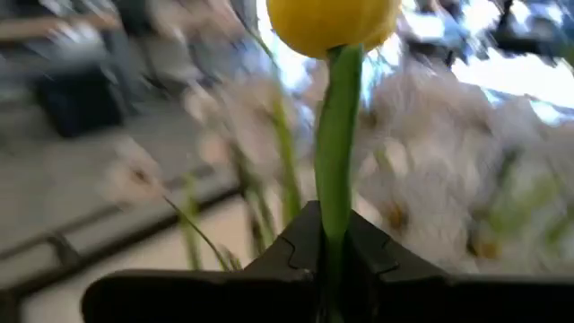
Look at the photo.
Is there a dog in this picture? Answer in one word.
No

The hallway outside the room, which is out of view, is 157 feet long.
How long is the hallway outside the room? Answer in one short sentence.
The hallway is 157 feet long.

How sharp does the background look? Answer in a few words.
Very blurry and out of focus.

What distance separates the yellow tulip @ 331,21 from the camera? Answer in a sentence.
Along the camera's viewing axis, the yellow tulip @ 331,21 is 7 centimeters out.

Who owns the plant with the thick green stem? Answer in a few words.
Can't tell from the photo.

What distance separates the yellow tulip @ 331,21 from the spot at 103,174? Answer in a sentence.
The distance separating the yellow tulip @ 331,21 and the spot at 103,174 is roughly 221 centimeters.

